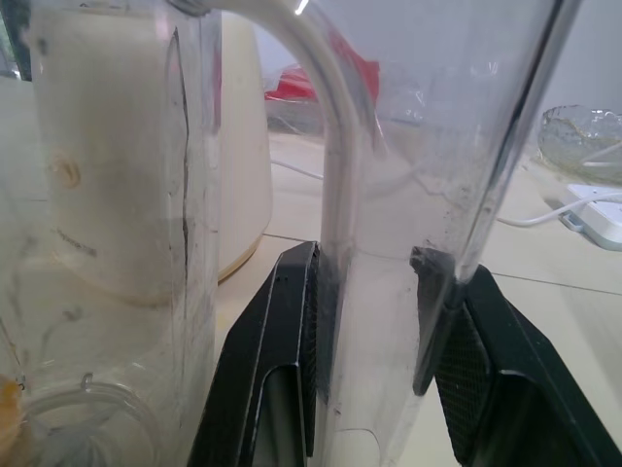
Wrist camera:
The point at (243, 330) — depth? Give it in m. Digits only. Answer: 0.065
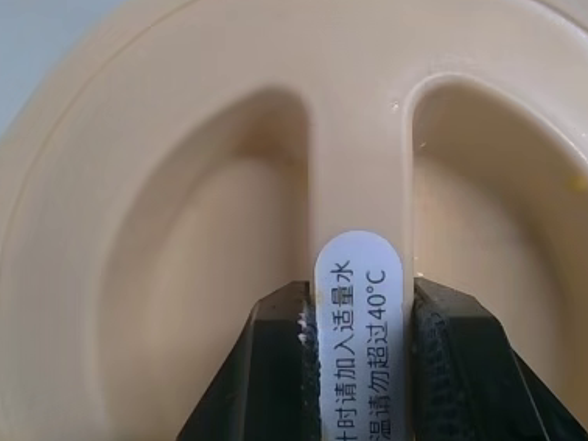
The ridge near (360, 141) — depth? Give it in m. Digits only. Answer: 0.096
